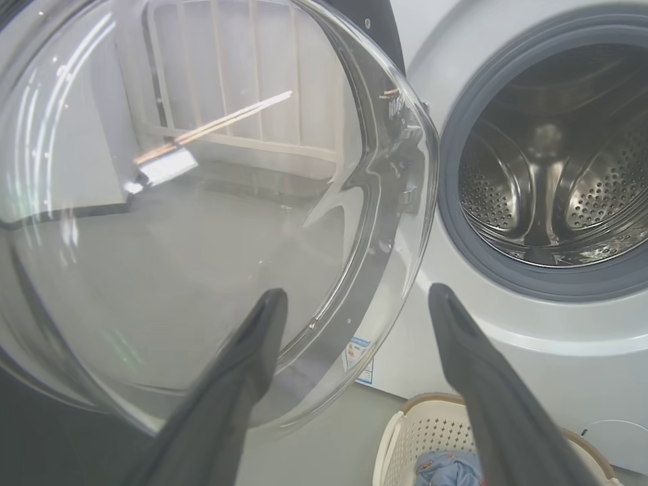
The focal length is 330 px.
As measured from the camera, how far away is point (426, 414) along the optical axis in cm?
46.5

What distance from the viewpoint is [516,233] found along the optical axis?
2.238ft

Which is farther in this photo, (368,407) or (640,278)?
(368,407)

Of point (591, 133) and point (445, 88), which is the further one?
point (591, 133)

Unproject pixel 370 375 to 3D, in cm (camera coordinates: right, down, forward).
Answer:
(8.3, 24.1, 58.6)

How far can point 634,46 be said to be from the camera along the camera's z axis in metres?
0.287

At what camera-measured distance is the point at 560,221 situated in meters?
0.635

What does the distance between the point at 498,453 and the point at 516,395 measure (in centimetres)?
1.1

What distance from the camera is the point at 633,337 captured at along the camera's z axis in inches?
14.69

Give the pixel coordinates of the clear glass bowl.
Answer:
(158, 202)

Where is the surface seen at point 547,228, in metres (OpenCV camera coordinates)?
(0.469, -0.031, 0.649)

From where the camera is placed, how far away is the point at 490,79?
13.65 inches

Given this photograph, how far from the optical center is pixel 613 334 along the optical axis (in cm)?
38.6

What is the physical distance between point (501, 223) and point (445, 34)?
466 millimetres

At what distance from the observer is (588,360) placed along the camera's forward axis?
39.9 cm

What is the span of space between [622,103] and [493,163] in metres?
0.233

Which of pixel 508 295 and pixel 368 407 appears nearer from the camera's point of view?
pixel 508 295

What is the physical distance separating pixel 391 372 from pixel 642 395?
365mm
